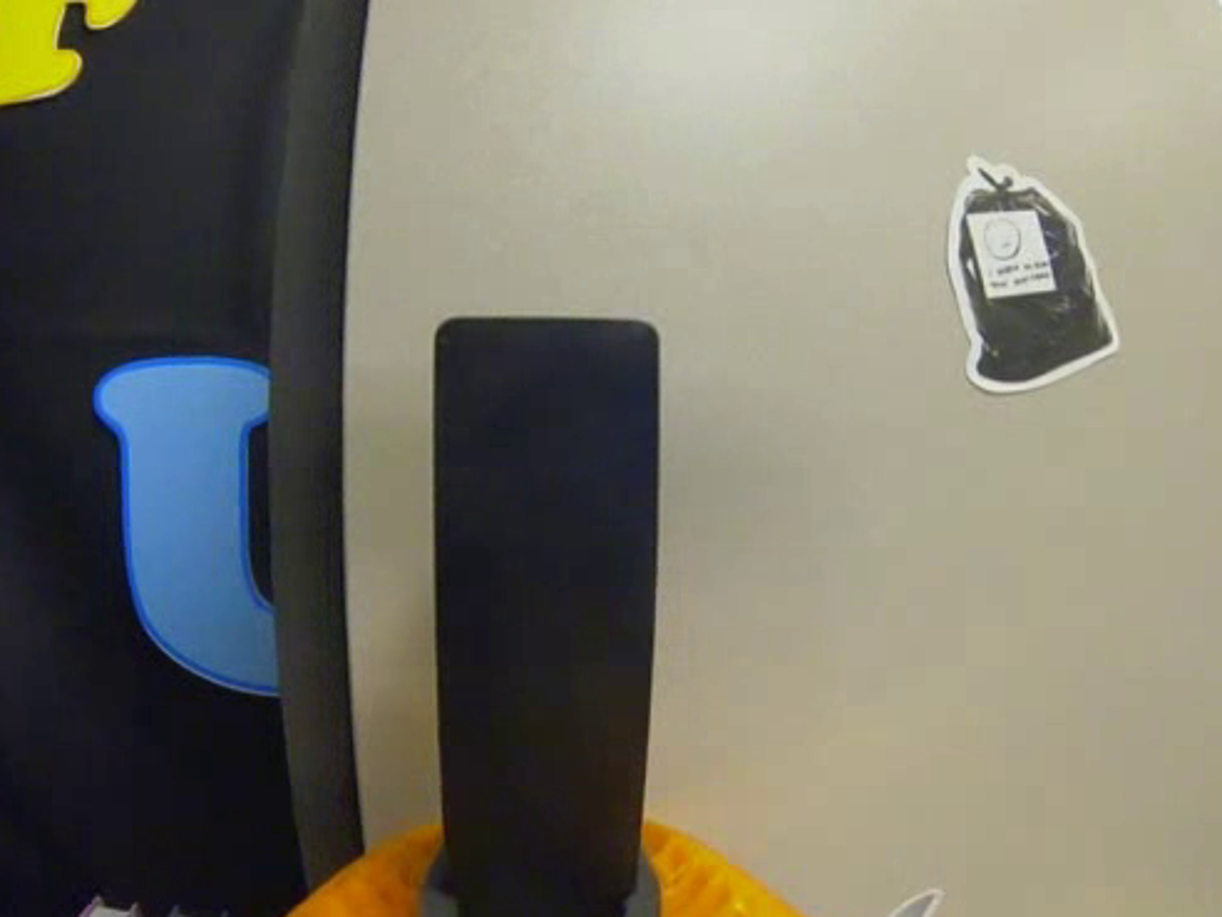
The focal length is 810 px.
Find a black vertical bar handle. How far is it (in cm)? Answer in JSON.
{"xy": [545, 406], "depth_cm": 9.9}
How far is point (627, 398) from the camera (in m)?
0.099
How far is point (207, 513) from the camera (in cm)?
58.2
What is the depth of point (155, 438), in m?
0.577
